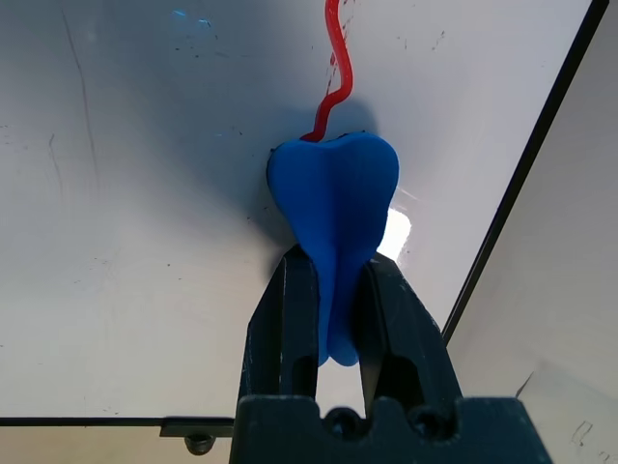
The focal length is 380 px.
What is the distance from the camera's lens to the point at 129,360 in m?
0.151

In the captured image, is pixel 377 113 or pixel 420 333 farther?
pixel 377 113

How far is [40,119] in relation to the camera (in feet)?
0.345

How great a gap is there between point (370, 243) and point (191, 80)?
6.8 cm

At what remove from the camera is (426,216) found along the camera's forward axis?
5.42 inches

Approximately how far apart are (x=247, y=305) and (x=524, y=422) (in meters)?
0.105

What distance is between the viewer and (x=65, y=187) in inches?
4.52

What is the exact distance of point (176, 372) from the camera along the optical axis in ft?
0.523

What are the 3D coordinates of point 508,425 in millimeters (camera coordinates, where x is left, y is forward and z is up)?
(-34, 62, -32)

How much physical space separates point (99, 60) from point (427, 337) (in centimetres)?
10.9

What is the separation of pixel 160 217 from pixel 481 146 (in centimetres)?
10.9

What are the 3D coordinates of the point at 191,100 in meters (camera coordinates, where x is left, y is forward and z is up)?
(0.032, 0.109, 0.038)

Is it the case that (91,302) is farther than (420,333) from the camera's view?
Yes

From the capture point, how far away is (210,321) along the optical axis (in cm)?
14.9

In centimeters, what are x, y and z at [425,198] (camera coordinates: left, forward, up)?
(-4.3, 13.4, 1.2)

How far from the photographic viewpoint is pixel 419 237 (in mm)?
142

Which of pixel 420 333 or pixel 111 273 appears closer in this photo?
pixel 420 333

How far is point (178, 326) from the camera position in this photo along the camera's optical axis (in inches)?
5.76

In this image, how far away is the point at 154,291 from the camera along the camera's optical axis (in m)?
0.137

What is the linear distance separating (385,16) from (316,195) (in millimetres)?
54

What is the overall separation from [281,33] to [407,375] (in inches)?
3.64
